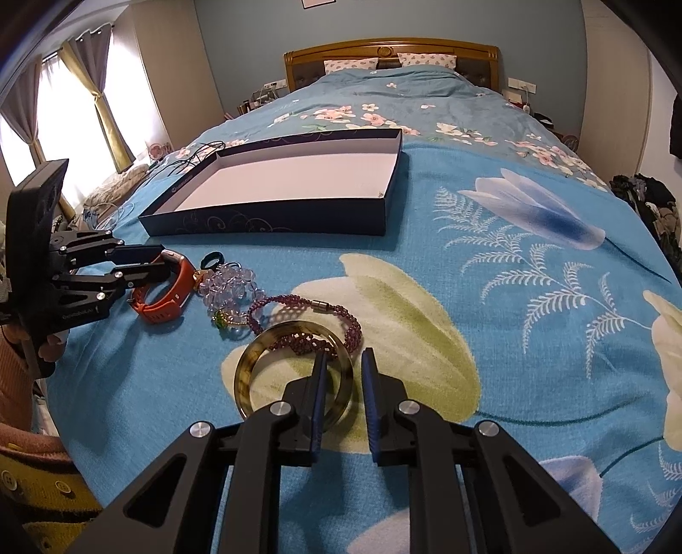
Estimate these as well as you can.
- How distant is the surface at (330, 99) from the surface at (423, 331)? (Unit: centimeters) Return JSON.
- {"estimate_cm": 107.9}
- In this picture, how far from the camera is the surface at (531, 307)? (Unit: centimeters) Return JSON.
- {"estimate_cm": 13.0}
- Report the depth value at the surface at (423, 331). (Unit: centimeters) Return JSON.
- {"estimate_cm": 13.4}
- The surface at (330, 99) or the surface at (464, 210), farther from camera? Return JSON.
- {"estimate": "surface at (330, 99)"}
